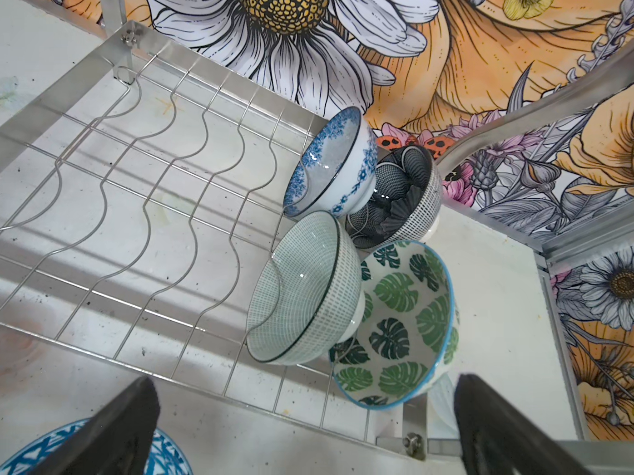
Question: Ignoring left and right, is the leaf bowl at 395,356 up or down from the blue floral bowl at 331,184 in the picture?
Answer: Down

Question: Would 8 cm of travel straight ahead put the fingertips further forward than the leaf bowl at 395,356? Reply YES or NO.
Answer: NO

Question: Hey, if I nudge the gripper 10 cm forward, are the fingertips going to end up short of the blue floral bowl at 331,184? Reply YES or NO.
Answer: YES

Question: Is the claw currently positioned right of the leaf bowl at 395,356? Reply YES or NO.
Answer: NO

